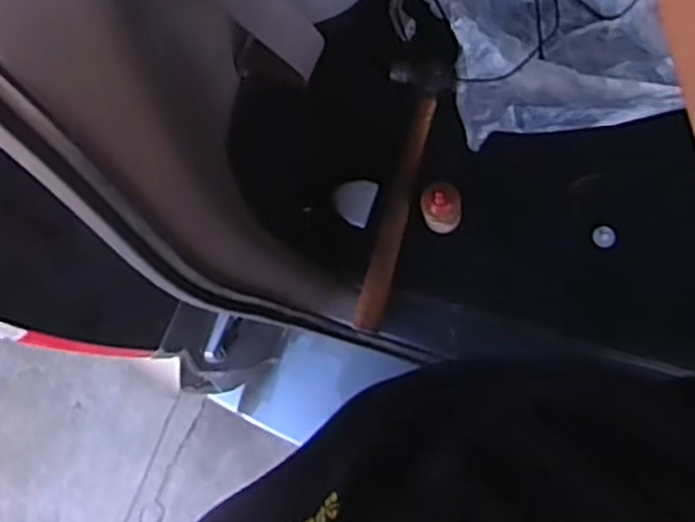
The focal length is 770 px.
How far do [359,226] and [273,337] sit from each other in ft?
0.675

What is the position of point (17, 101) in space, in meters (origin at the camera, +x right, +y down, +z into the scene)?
(-0.145, -0.070, 0.333)

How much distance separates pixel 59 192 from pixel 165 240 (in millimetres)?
117

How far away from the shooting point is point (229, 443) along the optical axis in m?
1.658

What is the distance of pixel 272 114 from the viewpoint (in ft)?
3.159

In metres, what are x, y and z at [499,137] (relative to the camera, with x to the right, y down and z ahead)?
(0.183, -0.148, 0.932)

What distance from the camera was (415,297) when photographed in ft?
3.172

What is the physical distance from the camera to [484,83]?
91.3 cm

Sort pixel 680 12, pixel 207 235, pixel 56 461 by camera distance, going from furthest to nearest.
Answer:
pixel 56 461 > pixel 207 235 > pixel 680 12

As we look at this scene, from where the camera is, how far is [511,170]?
3.098 feet

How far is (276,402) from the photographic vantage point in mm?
1056

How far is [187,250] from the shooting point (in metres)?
0.534

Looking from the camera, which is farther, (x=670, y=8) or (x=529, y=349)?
(x=529, y=349)

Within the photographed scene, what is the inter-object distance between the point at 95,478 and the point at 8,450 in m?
0.203

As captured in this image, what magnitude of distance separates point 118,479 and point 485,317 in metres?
1.056

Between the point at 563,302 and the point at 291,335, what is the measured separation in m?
0.357

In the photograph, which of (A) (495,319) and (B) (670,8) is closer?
(B) (670,8)

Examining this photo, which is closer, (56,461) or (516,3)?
(516,3)

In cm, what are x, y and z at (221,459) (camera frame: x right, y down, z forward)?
(-27.4, 43.0, 166.1)

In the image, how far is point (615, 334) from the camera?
980 mm

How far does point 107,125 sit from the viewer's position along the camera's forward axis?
0.388m

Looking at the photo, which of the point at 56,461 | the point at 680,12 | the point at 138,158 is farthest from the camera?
the point at 56,461

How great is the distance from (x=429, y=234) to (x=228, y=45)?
1.092 feet
